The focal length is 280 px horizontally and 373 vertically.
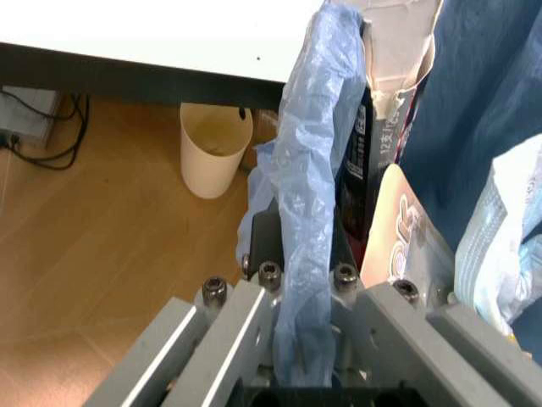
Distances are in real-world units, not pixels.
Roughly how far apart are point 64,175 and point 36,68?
0.836m

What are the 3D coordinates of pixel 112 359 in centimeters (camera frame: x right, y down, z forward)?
(-41.6, 31.1, 72.6)

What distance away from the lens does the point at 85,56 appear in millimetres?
172

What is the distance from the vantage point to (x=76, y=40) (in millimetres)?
168

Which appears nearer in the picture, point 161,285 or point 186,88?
point 186,88

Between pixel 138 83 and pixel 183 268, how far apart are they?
0.738 m

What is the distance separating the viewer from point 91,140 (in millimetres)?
918

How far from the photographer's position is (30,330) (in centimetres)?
69.9

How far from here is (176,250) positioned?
35.11 inches

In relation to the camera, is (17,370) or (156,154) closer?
(17,370)

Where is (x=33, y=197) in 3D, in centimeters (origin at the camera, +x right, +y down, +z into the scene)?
(-69.1, -1.3, 80.1)

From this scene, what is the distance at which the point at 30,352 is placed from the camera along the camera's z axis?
0.684m

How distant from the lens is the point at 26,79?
18.1cm

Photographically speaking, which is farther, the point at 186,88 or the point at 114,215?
the point at 114,215

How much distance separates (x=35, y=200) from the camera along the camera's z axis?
2.629 feet

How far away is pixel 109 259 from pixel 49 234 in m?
0.170

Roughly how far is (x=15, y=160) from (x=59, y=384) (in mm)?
514
